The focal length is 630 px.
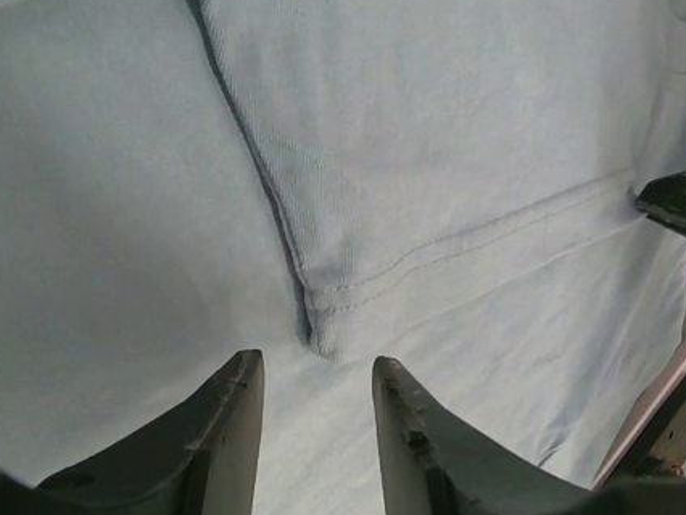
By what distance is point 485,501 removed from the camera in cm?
6.4

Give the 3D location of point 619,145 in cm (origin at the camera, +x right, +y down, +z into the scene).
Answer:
(11.7, -4.7, 27.1)

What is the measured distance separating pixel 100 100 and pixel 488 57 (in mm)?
125

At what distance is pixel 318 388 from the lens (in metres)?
0.184

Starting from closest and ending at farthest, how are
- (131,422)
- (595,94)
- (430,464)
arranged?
(430,464) < (131,422) < (595,94)

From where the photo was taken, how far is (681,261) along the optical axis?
356 millimetres

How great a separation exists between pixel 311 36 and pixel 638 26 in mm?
167

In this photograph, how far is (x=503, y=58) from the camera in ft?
0.673

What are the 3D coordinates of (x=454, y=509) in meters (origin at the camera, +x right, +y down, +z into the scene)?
(0.012, 0.027, 0.066)

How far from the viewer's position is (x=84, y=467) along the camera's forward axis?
0.079 meters

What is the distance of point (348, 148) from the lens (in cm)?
16.9

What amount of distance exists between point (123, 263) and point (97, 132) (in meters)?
0.028

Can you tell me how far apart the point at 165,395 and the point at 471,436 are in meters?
0.082

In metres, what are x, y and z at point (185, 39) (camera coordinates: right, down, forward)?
(-0.033, -0.045, 0.132)

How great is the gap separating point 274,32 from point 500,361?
16.0cm

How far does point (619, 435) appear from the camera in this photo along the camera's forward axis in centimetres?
36.2

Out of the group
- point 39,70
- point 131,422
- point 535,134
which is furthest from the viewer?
point 535,134

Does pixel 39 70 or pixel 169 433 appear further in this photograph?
pixel 39 70

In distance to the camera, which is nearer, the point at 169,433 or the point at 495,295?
the point at 169,433

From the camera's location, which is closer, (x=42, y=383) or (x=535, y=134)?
(x=42, y=383)

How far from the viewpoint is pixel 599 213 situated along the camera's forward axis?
0.900ft

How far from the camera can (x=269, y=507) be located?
7.15 inches

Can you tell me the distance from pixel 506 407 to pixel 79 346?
187 millimetres
